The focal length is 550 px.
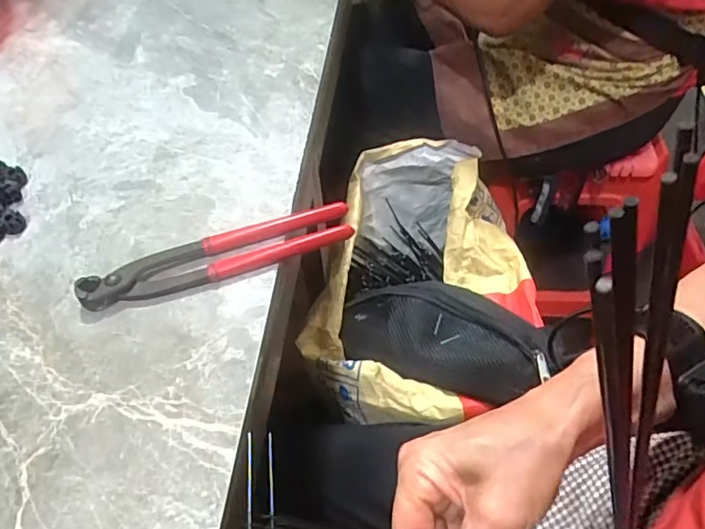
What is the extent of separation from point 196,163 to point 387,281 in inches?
13.99

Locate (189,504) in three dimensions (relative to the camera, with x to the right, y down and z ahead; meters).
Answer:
(-0.092, 0.135, 0.312)

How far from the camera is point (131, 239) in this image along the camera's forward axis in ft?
1.431

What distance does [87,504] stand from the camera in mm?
315

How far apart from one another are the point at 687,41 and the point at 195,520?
808 mm

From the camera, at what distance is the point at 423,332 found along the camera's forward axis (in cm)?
61.0

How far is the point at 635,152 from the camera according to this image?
84.1 cm

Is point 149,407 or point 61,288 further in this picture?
point 61,288

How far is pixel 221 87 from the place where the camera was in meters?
0.551

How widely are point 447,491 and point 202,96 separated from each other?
43.3 cm

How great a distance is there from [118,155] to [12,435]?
25.7 cm

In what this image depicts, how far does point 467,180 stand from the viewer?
2.422 ft

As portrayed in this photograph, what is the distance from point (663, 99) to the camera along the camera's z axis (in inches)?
29.31

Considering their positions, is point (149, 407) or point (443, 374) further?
point (443, 374)

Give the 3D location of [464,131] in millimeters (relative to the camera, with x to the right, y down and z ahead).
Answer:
(167, -198, 825)

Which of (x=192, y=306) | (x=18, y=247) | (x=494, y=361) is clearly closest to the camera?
(x=192, y=306)

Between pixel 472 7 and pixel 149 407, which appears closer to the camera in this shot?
pixel 149 407

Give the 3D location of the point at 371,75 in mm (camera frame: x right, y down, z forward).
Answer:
(27, -263, 772)

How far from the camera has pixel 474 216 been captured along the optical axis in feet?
2.568

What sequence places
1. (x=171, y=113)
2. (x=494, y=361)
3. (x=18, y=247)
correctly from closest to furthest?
(x=18, y=247) < (x=171, y=113) < (x=494, y=361)

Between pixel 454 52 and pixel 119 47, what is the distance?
451 millimetres

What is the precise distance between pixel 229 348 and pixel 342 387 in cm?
26.7

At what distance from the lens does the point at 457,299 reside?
2.062 feet
